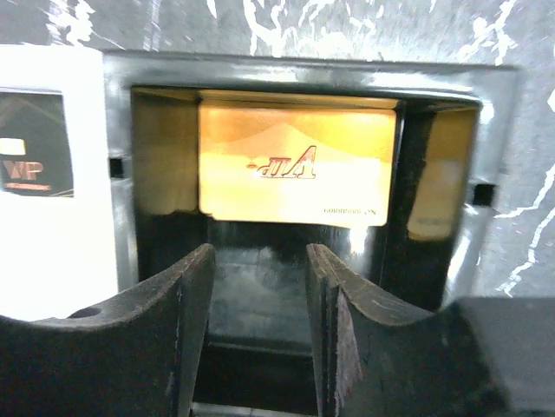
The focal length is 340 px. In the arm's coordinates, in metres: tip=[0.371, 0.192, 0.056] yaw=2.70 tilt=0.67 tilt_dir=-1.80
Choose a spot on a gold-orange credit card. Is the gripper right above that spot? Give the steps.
Gold-orange credit card: pixel (295, 164)
Going straight down, the gripper lands at: (273, 226)
Offset right in the image ≈ 0.013 m
Offset up in the image ≈ 0.036 m
Image right, in the arm's axes = (cos(yaw), sin(yaw)) = (cos(2.70), sin(2.70)) = (-0.904, 0.427)
Image up, in the arm's axes = (-sin(yaw), cos(yaw)) = (-0.427, -0.904)
Move = offset right × image right + offset up × image up = 0.013 × (-0.904, 0.427) + 0.036 × (-0.427, -0.904) = (-0.027, -0.027) m
Target = tip + move = (0.371, 0.192) + (-0.027, -0.027) = (0.344, 0.165) m
Distance to move = √((-0.027)² + (-0.027)²) = 0.038 m
Lined up (within 0.02 m)? 0.038 ≥ 0.02, so no
